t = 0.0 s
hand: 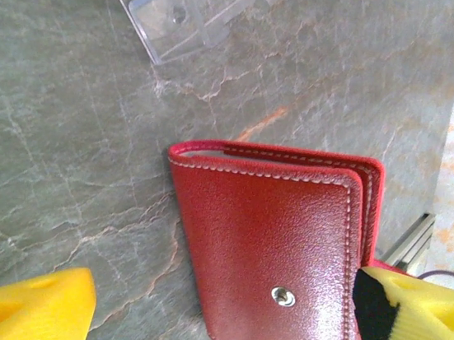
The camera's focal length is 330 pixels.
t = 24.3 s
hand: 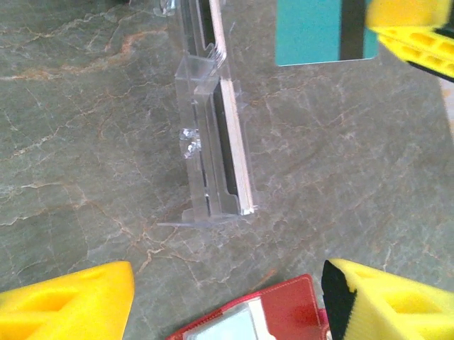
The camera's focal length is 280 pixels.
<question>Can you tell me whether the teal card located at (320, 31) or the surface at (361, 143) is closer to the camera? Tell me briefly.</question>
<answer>It's the teal card located at (320, 31).</answer>
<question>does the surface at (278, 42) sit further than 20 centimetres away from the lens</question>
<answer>no</answer>
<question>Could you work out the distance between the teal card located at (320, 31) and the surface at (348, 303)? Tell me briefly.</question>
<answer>Looks like 13.9 centimetres.</answer>
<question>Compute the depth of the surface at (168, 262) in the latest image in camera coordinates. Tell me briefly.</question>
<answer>Somewhere near 23.6 centimetres.</answer>
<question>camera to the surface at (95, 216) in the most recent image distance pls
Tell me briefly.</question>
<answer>Estimated at 21.3 centimetres.</answer>
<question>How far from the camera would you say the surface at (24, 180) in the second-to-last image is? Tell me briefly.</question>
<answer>9.5 centimetres from the camera.</answer>
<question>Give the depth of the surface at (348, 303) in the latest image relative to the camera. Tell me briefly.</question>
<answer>Depth: 7.4 centimetres.</answer>
